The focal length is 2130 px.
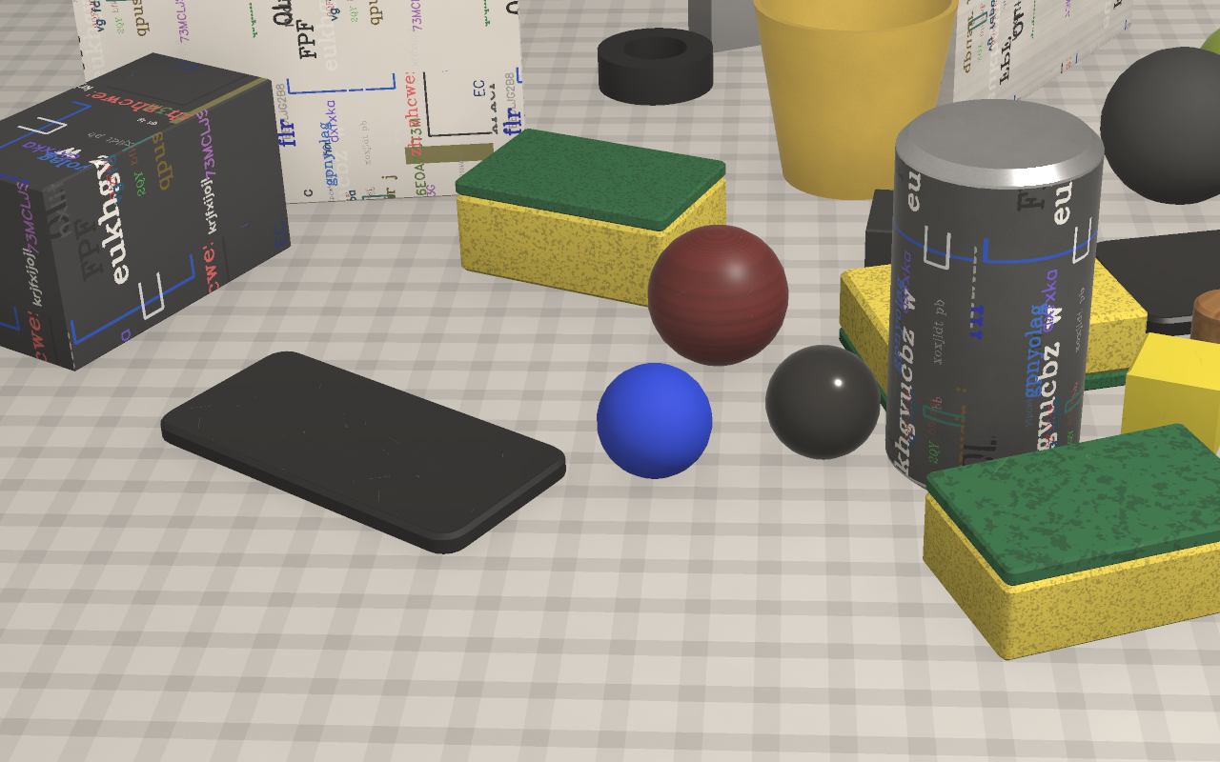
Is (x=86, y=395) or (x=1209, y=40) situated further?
(x=1209, y=40)

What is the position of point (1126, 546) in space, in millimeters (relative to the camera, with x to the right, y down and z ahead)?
(153, 49, 630)

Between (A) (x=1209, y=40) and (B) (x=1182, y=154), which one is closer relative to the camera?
(B) (x=1182, y=154)

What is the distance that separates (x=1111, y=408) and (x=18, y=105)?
1.905 ft

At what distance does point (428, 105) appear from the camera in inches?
36.48

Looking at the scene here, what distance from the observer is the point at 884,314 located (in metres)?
0.771

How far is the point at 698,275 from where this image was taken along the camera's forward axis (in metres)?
0.773

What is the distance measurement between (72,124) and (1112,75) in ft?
1.668

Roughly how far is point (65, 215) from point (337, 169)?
0.172m

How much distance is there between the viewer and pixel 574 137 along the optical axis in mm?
897

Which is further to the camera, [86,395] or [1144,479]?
[86,395]

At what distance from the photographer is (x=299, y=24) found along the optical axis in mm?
906

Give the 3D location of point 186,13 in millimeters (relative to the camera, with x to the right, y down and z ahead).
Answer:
(-180, -156, 902)

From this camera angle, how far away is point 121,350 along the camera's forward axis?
83.1cm

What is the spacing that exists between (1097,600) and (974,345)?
95 mm

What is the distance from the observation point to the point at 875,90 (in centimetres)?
89.6

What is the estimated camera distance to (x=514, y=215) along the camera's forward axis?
0.856m
